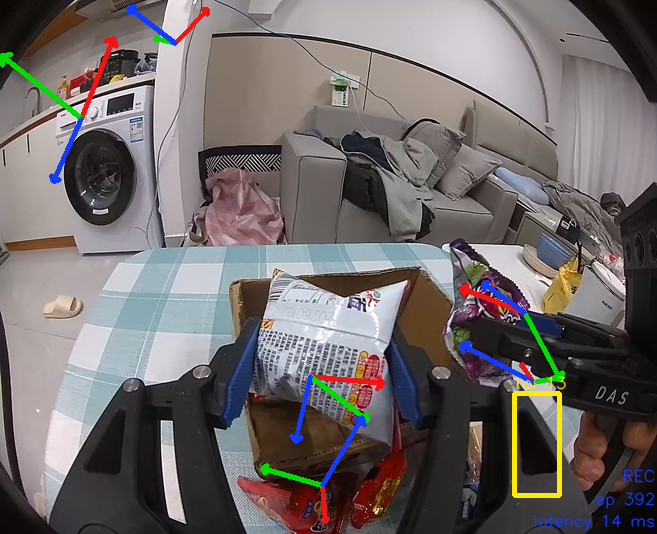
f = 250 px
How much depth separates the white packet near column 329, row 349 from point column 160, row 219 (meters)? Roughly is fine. 1.2m
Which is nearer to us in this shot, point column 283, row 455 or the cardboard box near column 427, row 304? Point column 283, row 455
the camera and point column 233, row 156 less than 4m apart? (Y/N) Y
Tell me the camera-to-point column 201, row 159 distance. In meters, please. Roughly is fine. 1.8m
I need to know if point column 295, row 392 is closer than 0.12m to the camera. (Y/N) Y
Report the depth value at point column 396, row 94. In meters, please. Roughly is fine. 1.9m
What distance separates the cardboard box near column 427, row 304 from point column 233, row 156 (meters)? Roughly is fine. 2.0m
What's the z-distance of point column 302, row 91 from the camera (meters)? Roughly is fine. 1.8m
